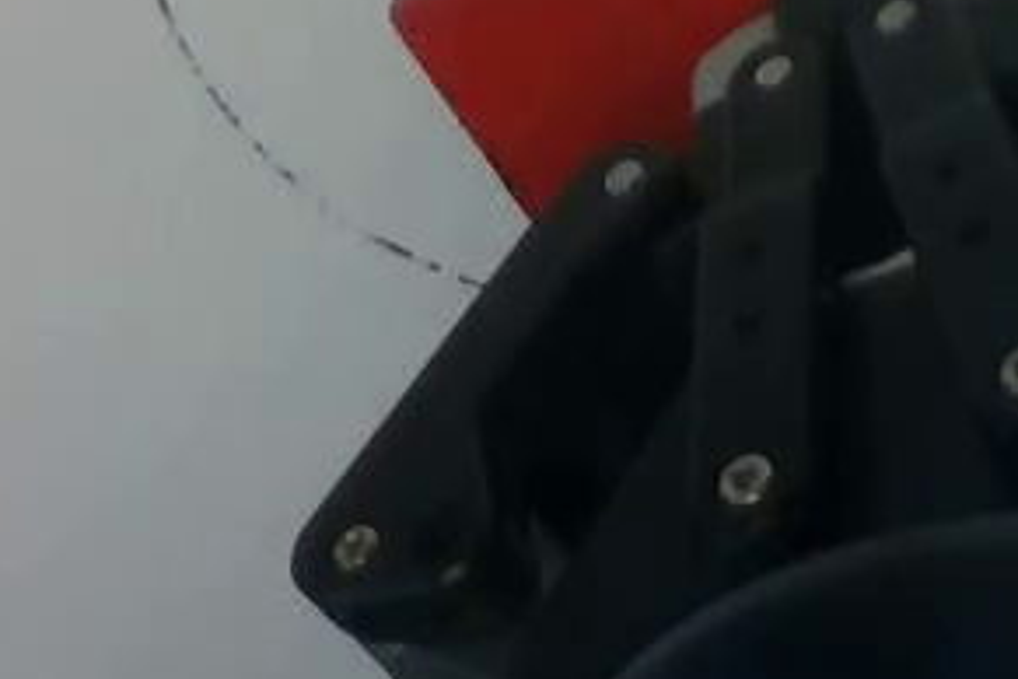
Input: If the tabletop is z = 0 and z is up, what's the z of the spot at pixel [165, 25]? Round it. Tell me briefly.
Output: The spot at pixel [165, 25] is 0 cm above the tabletop.
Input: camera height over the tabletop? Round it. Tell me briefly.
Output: The camera is 26 cm above the tabletop.
